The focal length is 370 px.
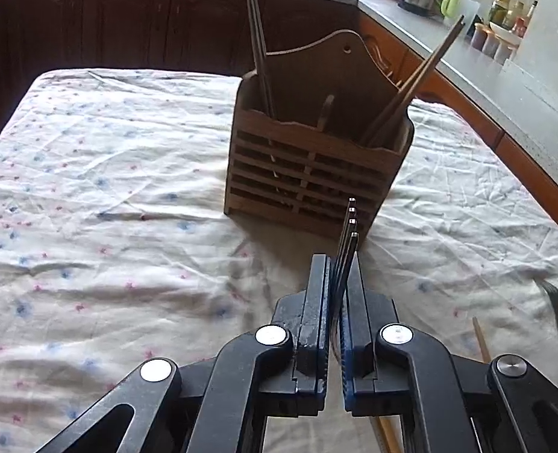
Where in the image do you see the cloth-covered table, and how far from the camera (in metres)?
[77, 195], 0.338 metres

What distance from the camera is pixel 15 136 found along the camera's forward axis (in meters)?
0.37

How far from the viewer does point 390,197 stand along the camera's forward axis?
43.7 cm

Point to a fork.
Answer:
[351,234]

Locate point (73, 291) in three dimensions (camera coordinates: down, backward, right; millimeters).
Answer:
(58, -267, -167)

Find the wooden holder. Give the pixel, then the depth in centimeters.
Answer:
(315, 165), 31.0 centimeters

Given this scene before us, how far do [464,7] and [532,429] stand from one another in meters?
1.51

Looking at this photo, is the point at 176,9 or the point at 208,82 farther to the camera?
the point at 176,9

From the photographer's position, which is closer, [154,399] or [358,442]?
[154,399]

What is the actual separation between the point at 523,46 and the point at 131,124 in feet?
3.57

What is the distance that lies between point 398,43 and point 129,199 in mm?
984

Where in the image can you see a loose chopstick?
(481, 340)

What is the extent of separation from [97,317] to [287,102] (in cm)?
25.2

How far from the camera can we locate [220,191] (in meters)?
0.39

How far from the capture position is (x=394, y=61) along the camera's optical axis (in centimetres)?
102.7

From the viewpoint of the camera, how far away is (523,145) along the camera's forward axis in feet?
1.91

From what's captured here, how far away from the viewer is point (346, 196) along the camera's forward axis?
0.33m

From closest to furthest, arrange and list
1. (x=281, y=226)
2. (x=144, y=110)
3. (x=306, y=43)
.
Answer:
(x=281, y=226) < (x=144, y=110) < (x=306, y=43)

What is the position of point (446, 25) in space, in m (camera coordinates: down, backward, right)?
(-0.821, -1.262, 0.684)

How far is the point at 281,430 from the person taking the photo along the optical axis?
23.1cm

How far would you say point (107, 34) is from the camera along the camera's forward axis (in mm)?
1182
